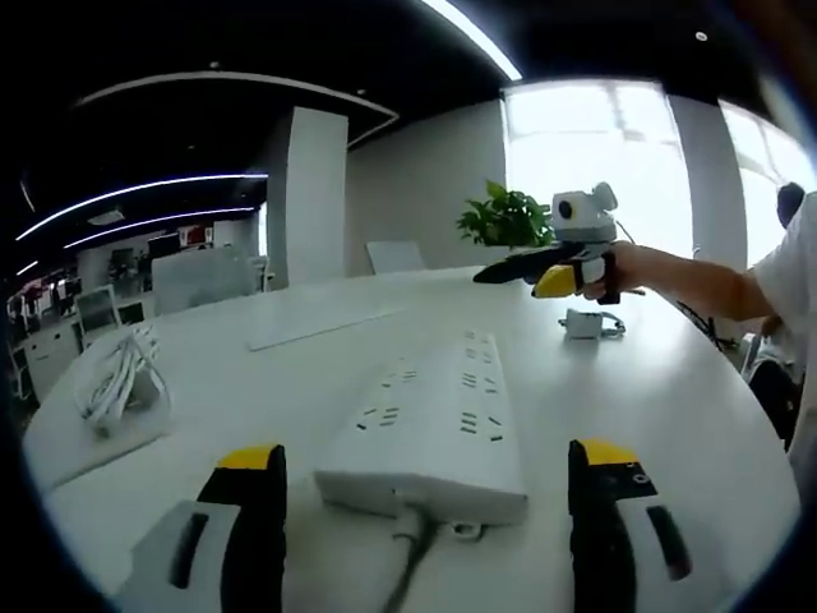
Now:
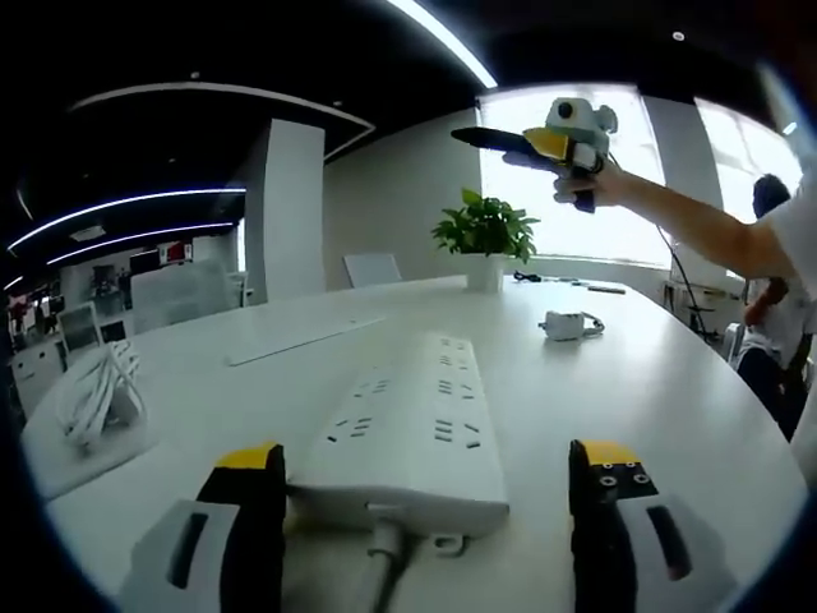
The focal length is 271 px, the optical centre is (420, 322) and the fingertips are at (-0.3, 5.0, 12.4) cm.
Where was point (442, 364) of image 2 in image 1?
[467, 357]
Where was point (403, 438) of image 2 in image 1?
[431, 429]
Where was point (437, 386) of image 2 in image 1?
[462, 379]
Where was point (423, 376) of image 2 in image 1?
[448, 368]
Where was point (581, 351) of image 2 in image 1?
[599, 351]
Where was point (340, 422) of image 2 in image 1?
[368, 410]
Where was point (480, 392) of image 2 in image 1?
[503, 386]
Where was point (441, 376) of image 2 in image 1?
[465, 369]
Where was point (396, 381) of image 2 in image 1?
[422, 372]
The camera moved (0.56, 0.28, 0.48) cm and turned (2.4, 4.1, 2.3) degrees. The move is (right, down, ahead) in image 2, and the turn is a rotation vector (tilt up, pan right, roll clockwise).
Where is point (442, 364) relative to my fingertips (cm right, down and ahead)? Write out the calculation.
Match in image 1: (467, 357)
Lens distortion: small
Without the rotation = (467, 357) rotated by (-2.4, -4.1, -2.3) degrees = (449, 367)
Parallax in x = 449 - 442 = 7 px, too small to triangulate
Estimated depth ≈ 19.2 cm
Right of the camera = (x - centre x) · depth / focal length = (442 - 420) · 19.2 / 271 = 1.6 cm
Down from the camera = (y - centre y) · depth / focal length = (364 - 322) · 19.2 / 271 = 3.0 cm
Offset = (right, down, depth) - fingertips = (1.6, 3.0, 19.2) - (-0.3, 5.0, 12.4) = (1.9, -2.0, 6.8) cm
Between the fingers? no
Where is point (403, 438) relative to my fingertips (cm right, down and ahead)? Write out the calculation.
Match in image 1: (431, 429)
Lens distortion: too large to triangulate
Estimated depth ≈ 10.5 cm
Right of the camera ≈ -0.7 cm
Down from the camera ≈ 4.8 cm
Offset = (right, down, depth) - fingertips = (-0.7, 4.8, 10.5) - (-0.3, 5.0, 12.4) = (-0.4, -0.2, -1.9) cm
Between the fingers? yes
